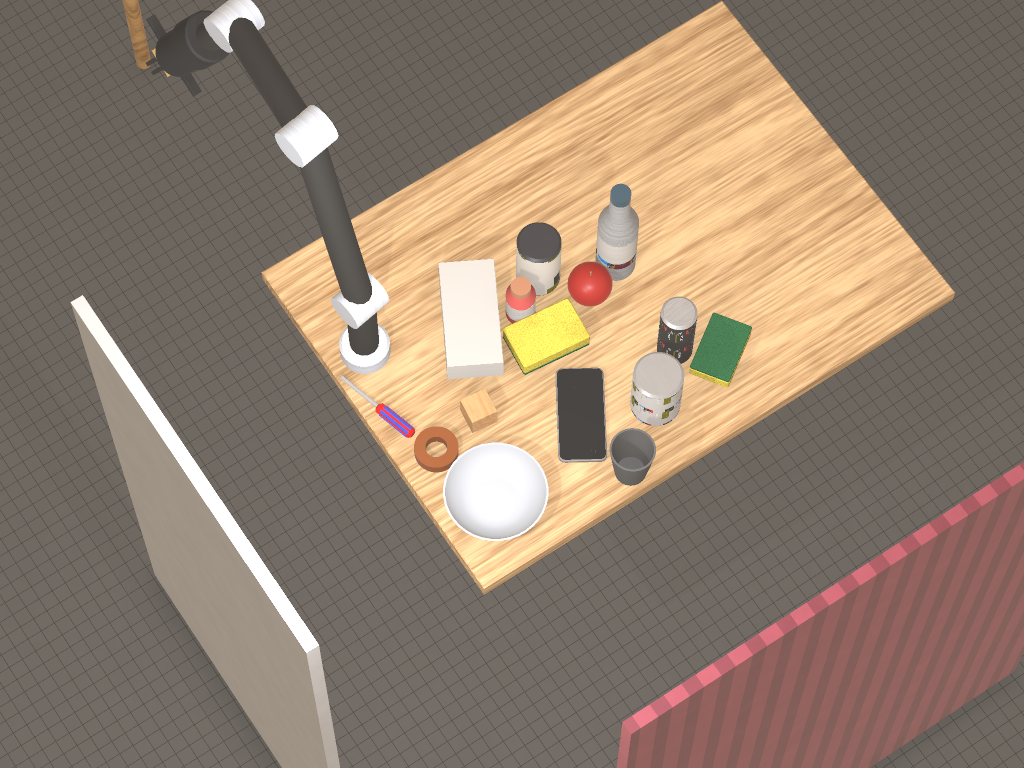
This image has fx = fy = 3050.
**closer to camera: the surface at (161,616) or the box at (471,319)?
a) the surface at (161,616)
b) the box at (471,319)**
b)

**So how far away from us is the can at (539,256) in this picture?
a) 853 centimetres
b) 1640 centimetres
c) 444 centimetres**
c)

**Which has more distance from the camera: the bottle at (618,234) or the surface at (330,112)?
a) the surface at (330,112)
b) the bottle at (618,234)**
a)

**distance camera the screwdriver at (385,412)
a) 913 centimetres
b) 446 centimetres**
b)

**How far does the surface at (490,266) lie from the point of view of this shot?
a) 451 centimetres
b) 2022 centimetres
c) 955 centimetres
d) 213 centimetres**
a)

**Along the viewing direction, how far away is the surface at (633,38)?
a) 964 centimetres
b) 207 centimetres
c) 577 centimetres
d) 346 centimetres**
c)

